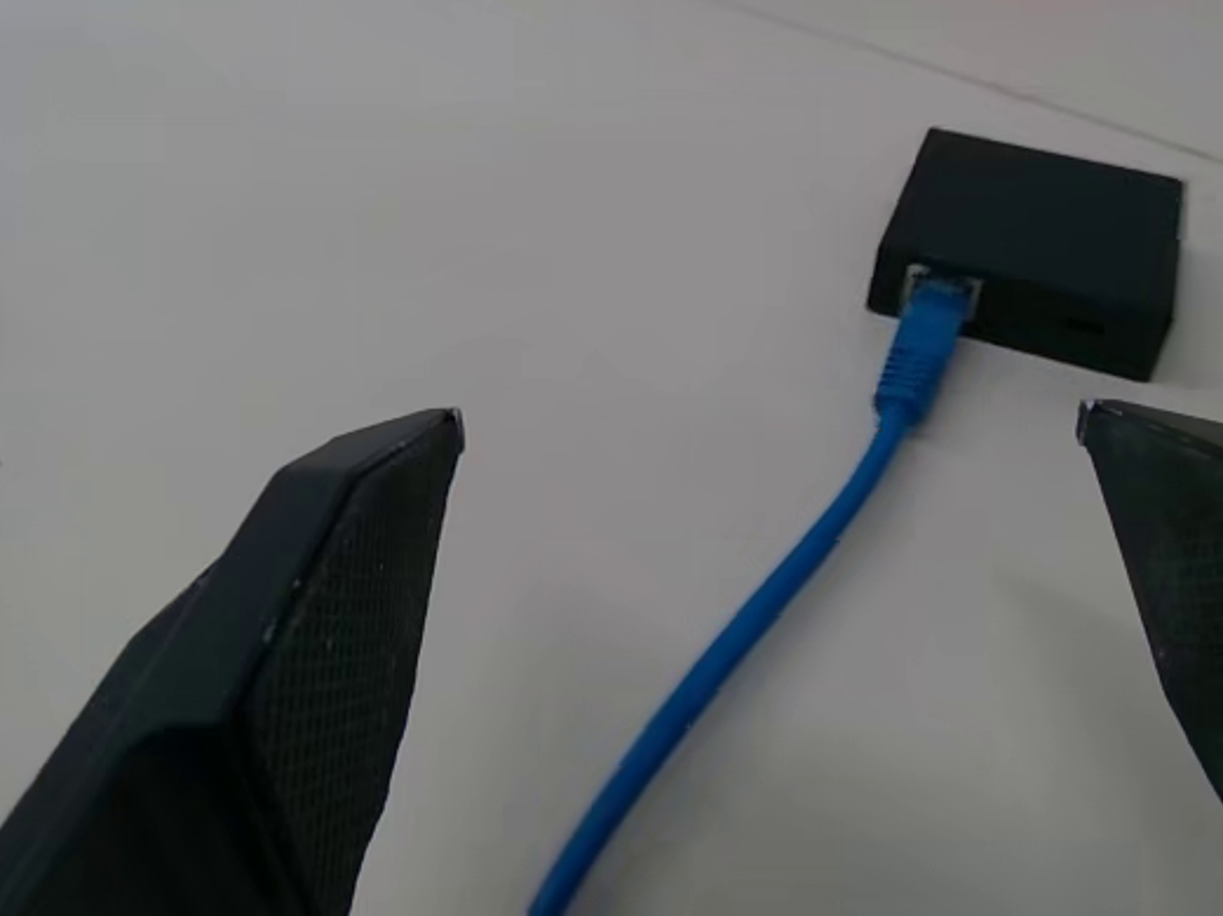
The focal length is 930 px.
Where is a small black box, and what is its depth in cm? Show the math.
Location: (1062, 240)
Opposite edges: (892, 213), (1175, 284)
Size in the image = √((1175 − 892)² + (284 − 213)²) = 292 px
Actual size ≈ 5.2 cm
Distance from the camera = focal length × actual size ÷ size in the image = 930 × 5.2 ÷ 292 = 16.6 cm
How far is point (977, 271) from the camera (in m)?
0.172
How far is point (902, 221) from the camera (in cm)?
18.0
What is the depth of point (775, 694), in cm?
13.3
